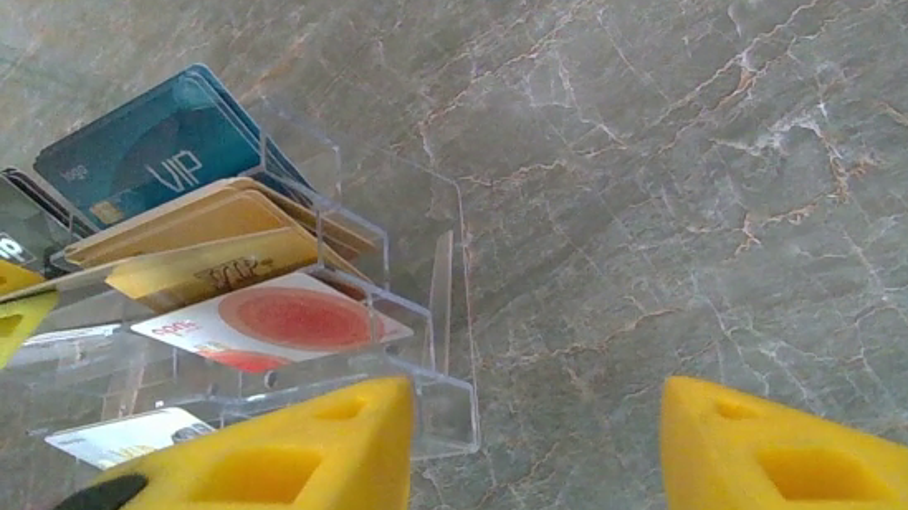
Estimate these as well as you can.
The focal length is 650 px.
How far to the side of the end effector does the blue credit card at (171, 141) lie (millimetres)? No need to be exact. 110 millimetres to the left.
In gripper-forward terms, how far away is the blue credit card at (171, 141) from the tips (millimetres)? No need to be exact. 107 millimetres.
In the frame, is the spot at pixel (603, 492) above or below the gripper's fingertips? Below.
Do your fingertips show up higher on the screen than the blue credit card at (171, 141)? No.
